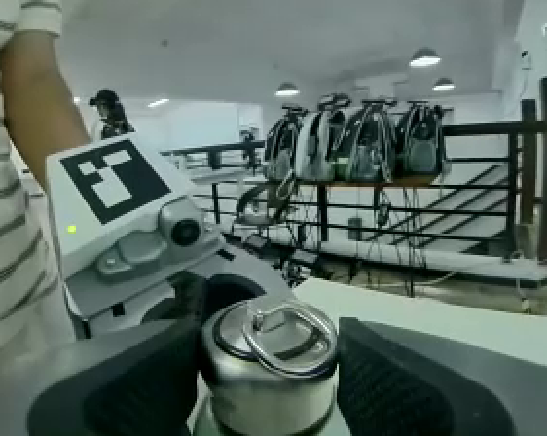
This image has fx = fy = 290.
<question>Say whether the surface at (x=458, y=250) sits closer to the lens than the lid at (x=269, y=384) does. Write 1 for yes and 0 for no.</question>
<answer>0</answer>
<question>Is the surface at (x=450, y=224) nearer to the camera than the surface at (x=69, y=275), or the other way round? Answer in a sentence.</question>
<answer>Of the surface at (x=69, y=275) and the surface at (x=450, y=224), the one in front from the camera's view is the surface at (x=69, y=275).</answer>
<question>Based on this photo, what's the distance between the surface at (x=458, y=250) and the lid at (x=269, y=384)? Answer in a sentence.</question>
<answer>From the surface at (x=458, y=250) to the lid at (x=269, y=384) it is 92.2 inches.</answer>
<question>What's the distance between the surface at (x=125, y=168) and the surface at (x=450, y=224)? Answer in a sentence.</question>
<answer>The direct distance between the surface at (x=125, y=168) and the surface at (x=450, y=224) works out to 91.2 inches.</answer>
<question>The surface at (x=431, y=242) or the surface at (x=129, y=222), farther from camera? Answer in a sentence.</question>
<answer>Between the surface at (x=431, y=242) and the surface at (x=129, y=222), the greater distance from the camera belongs to the surface at (x=431, y=242).</answer>
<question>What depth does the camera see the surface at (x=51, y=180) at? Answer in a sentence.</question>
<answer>The photo places the surface at (x=51, y=180) at a depth of 5.1 inches.</answer>
